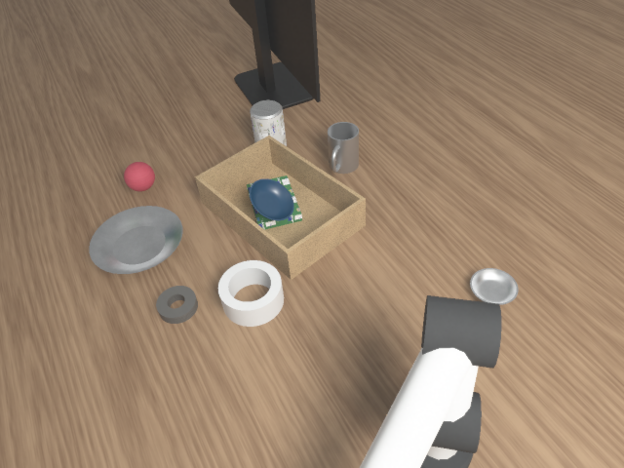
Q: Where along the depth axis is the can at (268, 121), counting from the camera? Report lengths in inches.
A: ~47 inches.
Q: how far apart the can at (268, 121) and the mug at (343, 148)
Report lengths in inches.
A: ~7 inches.
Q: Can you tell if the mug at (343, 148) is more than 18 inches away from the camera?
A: Yes.
